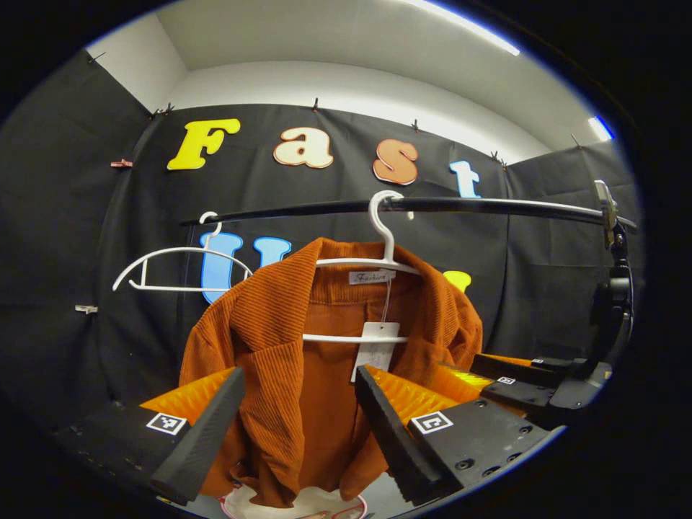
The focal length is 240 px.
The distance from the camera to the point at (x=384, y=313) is 26.9 cm.
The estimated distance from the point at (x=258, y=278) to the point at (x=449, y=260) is 82.3 cm.
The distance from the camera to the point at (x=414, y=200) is 24.8 cm.
